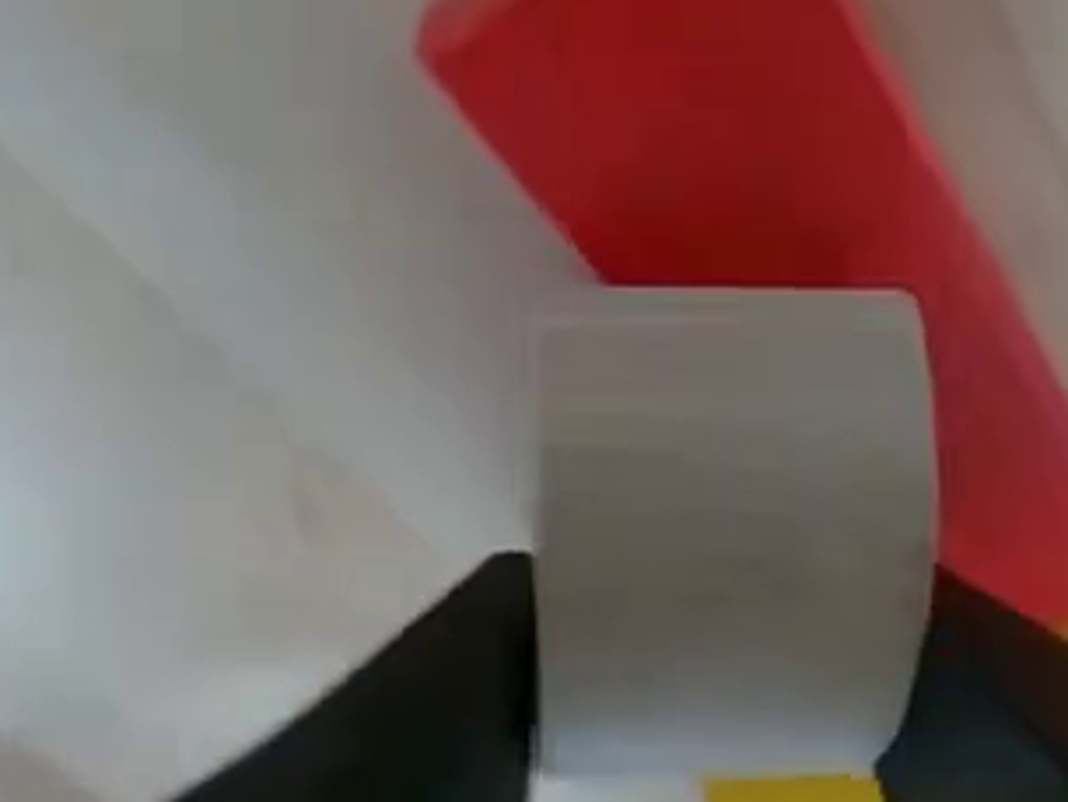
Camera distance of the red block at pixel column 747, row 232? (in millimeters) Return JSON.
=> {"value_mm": 102}
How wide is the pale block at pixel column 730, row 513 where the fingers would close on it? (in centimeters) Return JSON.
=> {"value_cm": 3.0}
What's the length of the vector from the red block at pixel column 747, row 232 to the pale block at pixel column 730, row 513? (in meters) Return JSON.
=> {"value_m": 0.028}
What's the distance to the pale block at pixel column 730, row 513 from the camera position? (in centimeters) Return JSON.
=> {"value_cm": 8.7}
